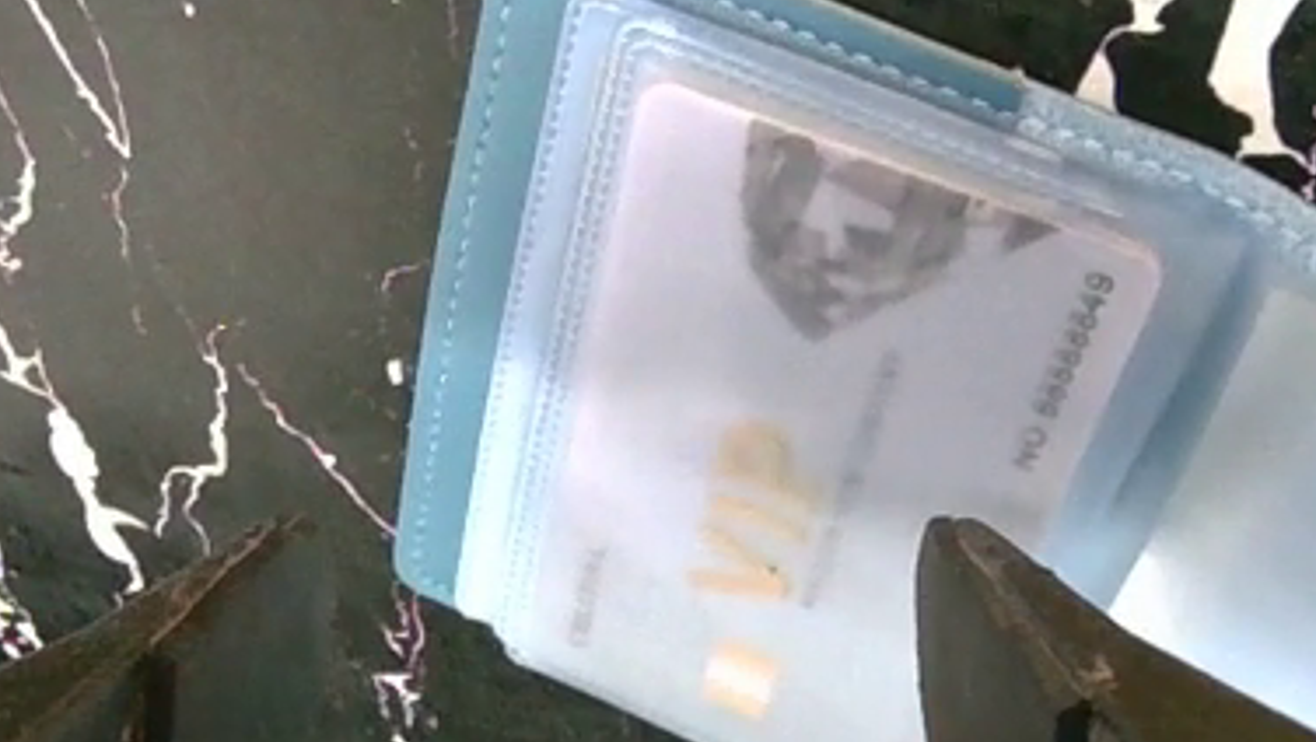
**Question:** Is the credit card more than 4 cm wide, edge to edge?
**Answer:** yes

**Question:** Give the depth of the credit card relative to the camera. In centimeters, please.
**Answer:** 15.9

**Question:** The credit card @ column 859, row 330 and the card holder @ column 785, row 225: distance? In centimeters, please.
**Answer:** 1.4

